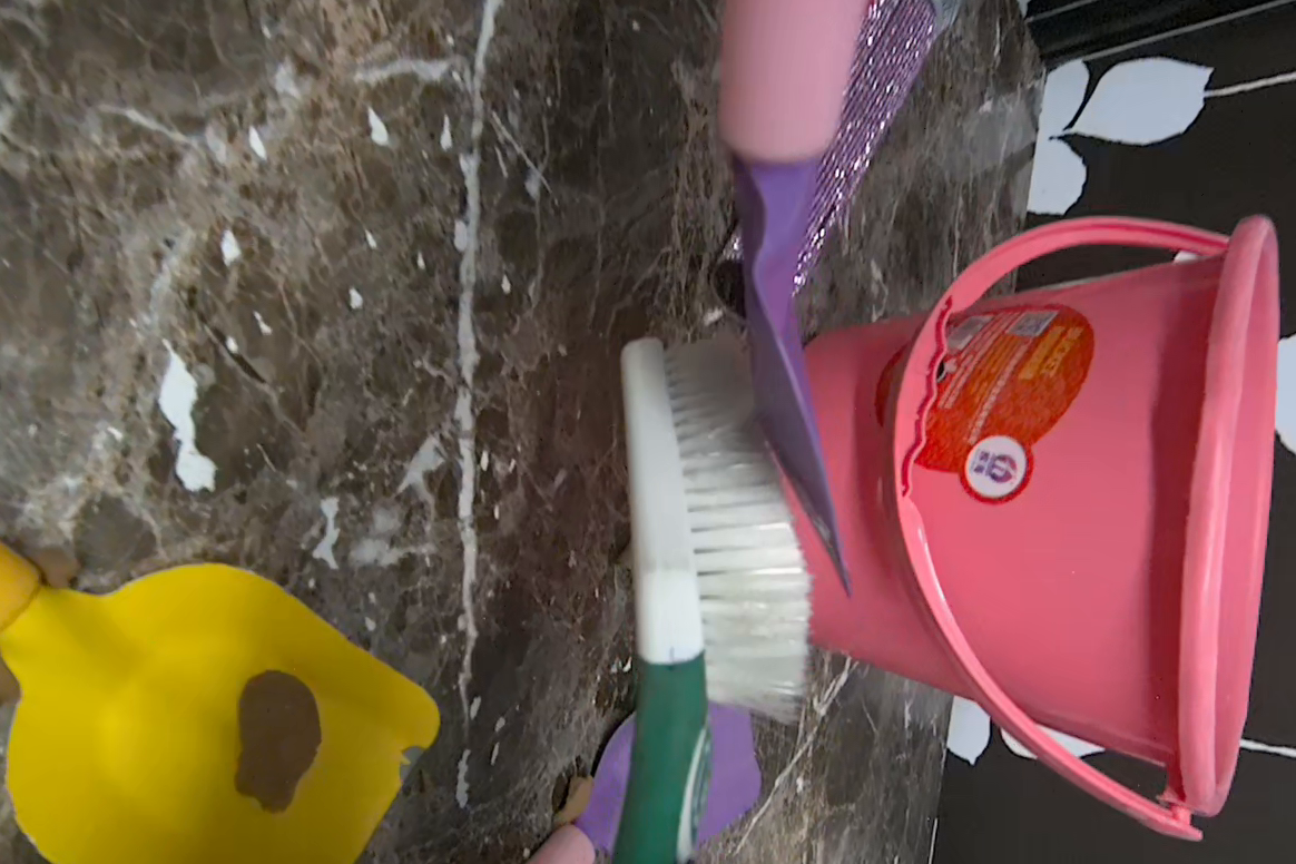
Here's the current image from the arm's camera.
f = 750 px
Between the brush seen at (720, 562) and the bucket seen at (1047, 432), the one lying at greater depth is the bucket.
Edge to edge, the red-orange label seen at (1010, 376) spans 2 in.
The longest measurement of the red-orange label seen at (1010, 376) is around 3 in.
Judging by eye, the red-orange label seen at (1010, 376) is 11 in from the camera.
